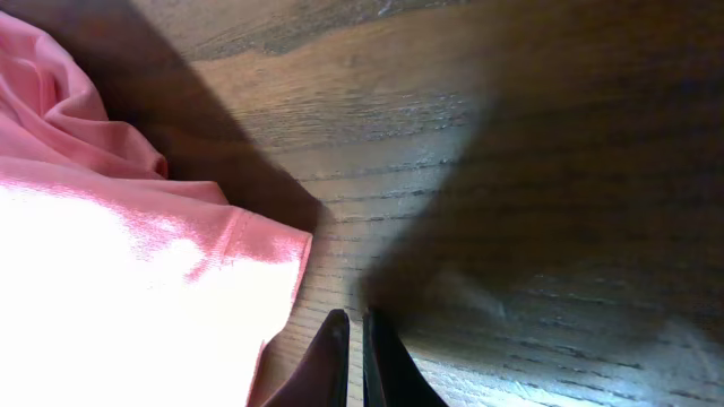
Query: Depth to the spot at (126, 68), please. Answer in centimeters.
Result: around 10.9 centimeters
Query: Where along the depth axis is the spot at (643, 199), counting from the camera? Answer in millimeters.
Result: around 51 millimeters
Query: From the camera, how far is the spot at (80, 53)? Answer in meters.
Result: around 0.119 meters
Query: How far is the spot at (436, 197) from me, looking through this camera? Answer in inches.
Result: around 2.7 inches
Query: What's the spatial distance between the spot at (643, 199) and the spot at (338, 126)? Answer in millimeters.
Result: around 52 millimeters
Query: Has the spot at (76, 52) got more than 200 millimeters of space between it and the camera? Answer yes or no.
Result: no
